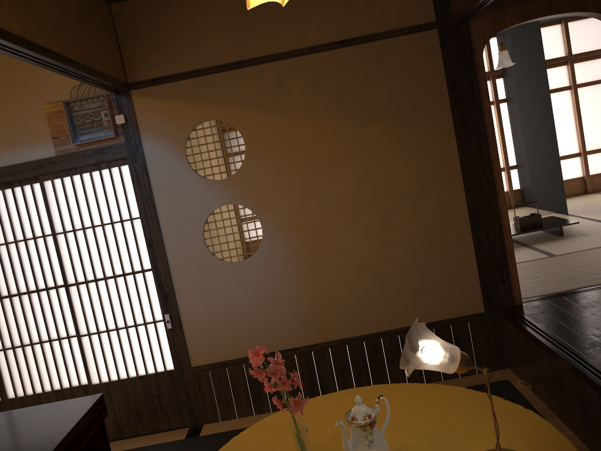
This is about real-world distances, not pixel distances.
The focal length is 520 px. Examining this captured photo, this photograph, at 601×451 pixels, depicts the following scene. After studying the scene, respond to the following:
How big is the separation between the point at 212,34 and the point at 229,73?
0.28 metres

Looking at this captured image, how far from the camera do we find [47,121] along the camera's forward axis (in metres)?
3.60

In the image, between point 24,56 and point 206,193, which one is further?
point 206,193

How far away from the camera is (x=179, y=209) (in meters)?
3.66

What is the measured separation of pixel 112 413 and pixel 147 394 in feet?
0.96

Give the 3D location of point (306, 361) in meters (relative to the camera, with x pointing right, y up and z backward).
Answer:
(0.04, -1.09, -3.74)

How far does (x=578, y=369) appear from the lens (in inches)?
104

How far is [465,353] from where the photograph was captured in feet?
5.13

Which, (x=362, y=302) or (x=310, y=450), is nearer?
(x=310, y=450)

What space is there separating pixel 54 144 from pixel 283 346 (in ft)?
7.03

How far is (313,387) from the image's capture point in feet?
12.3

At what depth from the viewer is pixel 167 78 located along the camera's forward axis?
3.56 m

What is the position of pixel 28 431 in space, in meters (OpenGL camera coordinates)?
(-0.99, -0.80, -1.89)

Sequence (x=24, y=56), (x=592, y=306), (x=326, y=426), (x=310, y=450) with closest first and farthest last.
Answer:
(x=310, y=450) → (x=326, y=426) → (x=24, y=56) → (x=592, y=306)

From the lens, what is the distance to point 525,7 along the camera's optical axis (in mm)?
3508

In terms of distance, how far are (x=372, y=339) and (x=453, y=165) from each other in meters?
1.36

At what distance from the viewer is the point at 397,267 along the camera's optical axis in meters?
3.68

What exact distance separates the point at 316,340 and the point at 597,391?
5.96ft

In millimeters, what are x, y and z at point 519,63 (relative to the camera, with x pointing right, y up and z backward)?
(2968, 1999, -7063)

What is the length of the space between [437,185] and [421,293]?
0.78 metres

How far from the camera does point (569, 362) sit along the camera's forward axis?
2.73 m

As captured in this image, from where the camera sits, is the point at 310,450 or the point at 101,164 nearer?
the point at 310,450

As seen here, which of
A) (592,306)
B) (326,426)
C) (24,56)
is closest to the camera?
(326,426)
